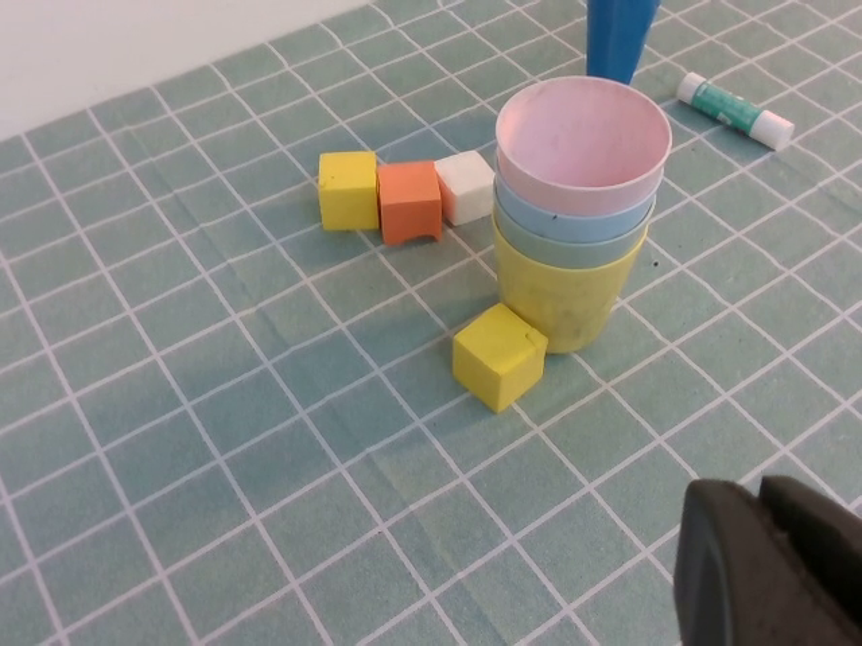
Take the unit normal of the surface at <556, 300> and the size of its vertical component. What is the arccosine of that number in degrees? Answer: 81
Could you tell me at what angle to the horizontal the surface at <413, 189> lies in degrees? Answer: 1
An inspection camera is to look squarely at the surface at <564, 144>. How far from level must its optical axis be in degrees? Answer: 15
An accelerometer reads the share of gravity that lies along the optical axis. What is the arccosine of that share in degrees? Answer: 40
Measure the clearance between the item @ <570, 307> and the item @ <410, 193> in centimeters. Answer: 8.2
